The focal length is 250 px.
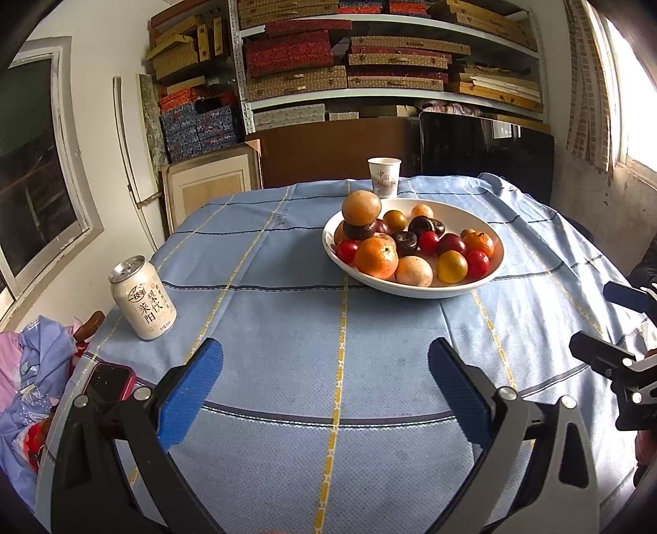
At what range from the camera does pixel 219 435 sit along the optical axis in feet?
0.528

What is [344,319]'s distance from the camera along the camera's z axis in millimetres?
259

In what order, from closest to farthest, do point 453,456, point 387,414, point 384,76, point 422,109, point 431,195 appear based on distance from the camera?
point 453,456, point 387,414, point 431,195, point 384,76, point 422,109

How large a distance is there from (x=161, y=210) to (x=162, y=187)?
0.154m

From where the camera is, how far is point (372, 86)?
41.32 inches

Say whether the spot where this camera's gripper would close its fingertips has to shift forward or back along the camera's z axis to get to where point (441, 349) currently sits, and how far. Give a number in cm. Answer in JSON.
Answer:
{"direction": "back", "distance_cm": 3.3}

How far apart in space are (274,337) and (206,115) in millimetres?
1541

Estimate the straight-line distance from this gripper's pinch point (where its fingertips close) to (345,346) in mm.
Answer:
109

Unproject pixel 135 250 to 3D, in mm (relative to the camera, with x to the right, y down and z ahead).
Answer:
(-1082, -114, 1144)

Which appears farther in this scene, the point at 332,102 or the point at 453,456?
the point at 332,102

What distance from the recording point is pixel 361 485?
0.405ft

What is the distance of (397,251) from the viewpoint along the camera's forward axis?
12.58 inches

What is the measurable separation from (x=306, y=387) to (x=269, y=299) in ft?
0.425

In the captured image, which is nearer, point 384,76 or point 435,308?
point 435,308

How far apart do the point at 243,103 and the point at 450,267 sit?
1.386 meters

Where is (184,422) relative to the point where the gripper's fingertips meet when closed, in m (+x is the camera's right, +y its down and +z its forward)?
(-0.049, 0.018, -0.064)

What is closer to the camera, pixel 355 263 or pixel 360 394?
pixel 360 394

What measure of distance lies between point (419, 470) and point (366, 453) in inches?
1.62

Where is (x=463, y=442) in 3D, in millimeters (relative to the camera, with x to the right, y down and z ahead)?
(104, 128, 136)

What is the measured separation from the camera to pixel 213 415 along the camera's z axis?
0.177 metres

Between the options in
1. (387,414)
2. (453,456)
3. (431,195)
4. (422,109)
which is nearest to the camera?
(453,456)

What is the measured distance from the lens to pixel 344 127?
1.178 metres

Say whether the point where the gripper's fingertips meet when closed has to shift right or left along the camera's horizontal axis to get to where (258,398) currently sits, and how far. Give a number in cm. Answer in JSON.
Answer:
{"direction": "left", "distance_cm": 5.7}

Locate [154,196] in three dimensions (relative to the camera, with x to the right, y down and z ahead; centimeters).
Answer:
(-105.9, -46.4, 126.3)

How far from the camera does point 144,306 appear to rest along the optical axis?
22.7 cm

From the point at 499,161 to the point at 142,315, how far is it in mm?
1615

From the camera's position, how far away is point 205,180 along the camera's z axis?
1267mm
